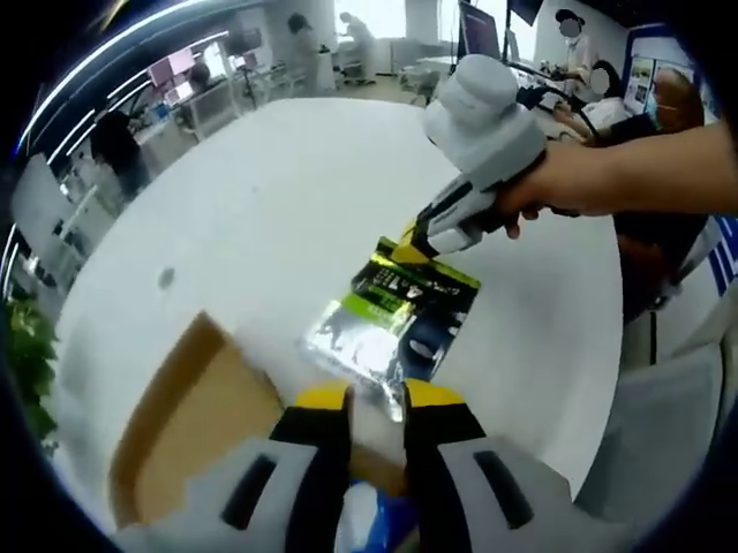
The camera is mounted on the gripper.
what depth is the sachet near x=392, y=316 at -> 22.9 centimetres
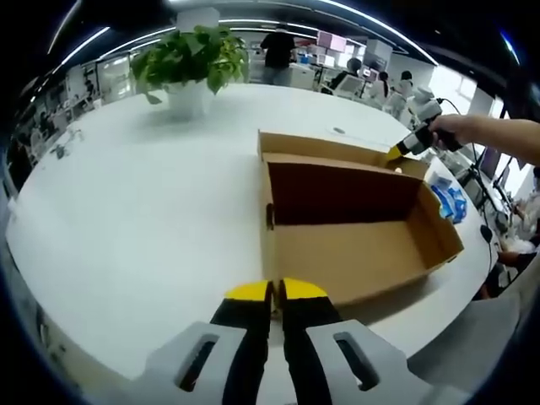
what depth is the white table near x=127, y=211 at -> 22.0 centimetres
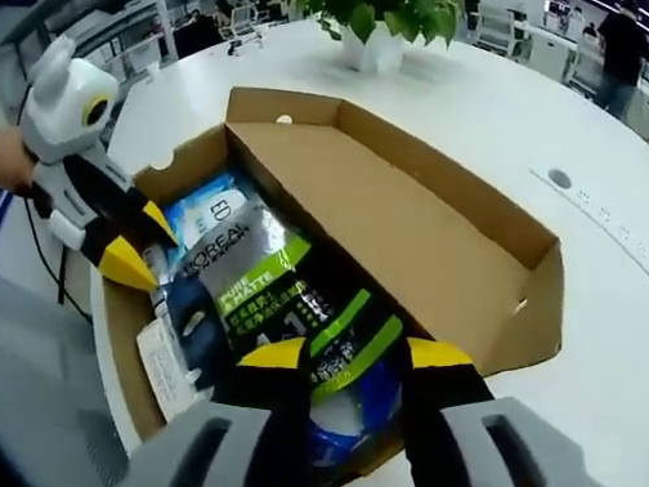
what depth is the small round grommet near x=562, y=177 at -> 26.3 centimetres
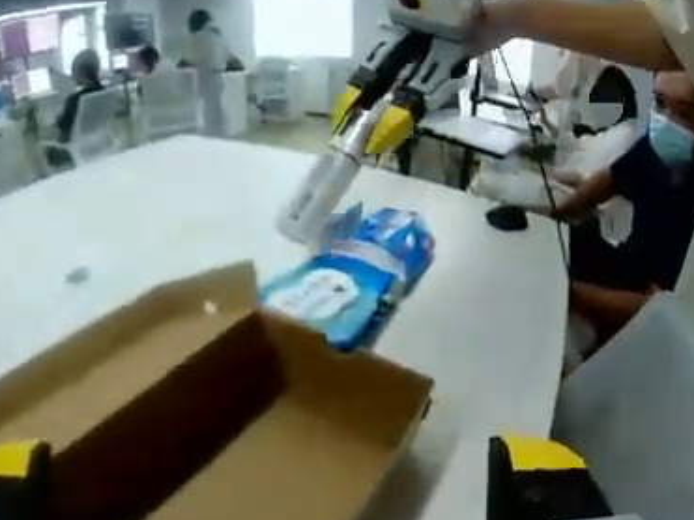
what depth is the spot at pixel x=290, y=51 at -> 499.6 centimetres
